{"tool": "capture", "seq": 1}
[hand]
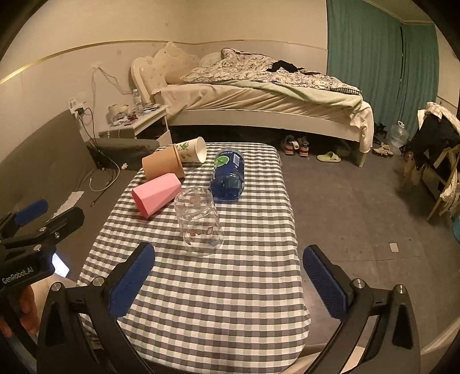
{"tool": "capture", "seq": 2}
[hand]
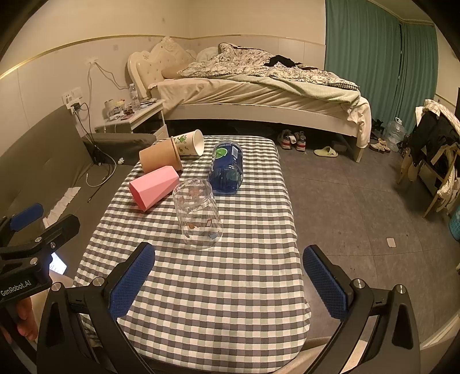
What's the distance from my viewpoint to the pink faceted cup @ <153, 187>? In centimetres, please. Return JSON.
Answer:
{"value_cm": 31.1}
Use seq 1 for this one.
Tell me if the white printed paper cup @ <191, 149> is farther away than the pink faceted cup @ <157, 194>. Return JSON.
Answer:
{"value": true}
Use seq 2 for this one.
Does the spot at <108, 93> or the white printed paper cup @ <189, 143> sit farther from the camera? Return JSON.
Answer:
{"value": "spot at <108, 93>"}
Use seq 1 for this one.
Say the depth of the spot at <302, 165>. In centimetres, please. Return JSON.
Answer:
{"value_cm": 136.0}
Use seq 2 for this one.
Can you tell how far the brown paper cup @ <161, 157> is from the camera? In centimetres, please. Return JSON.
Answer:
{"value_cm": 36.0}
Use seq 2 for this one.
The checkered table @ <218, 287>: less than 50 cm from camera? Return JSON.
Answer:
{"value": true}
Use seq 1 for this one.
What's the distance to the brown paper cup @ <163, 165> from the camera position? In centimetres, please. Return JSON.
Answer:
{"value_cm": 36.9}
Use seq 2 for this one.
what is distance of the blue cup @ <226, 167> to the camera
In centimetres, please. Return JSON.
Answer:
{"value_cm": 32.8}
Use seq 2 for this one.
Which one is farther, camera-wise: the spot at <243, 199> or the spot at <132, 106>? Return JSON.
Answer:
{"value": "spot at <132, 106>"}
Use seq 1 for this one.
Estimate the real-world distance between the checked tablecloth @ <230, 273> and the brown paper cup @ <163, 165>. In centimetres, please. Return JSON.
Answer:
{"value_cm": 26.3}
